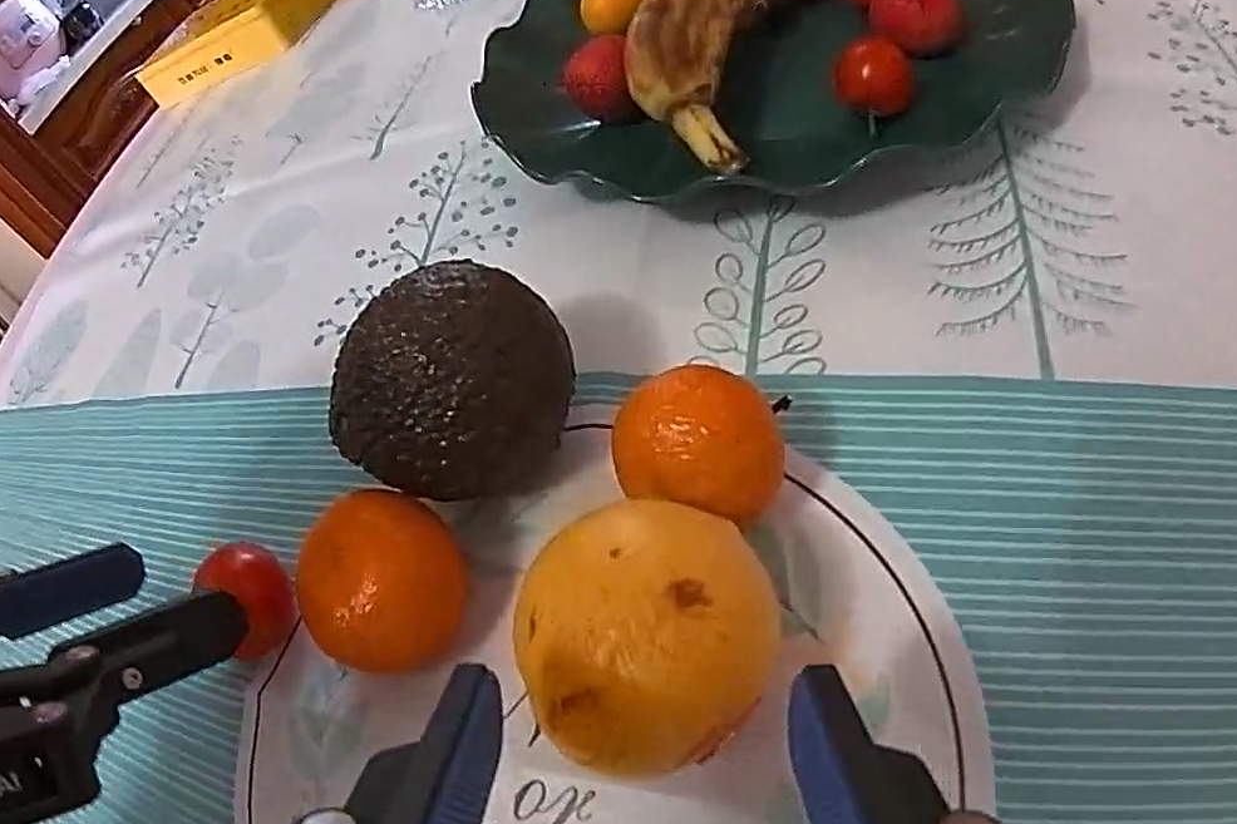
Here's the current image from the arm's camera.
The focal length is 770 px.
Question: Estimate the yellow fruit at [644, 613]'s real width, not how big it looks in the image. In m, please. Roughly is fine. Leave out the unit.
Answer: 0.05

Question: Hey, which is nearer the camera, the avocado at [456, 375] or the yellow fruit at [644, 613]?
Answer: yellow fruit

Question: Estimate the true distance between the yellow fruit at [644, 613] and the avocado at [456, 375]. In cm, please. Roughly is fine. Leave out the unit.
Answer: 8

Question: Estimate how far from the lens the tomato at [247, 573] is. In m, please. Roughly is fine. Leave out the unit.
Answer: 0.20

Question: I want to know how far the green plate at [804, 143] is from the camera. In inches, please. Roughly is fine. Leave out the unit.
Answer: 9

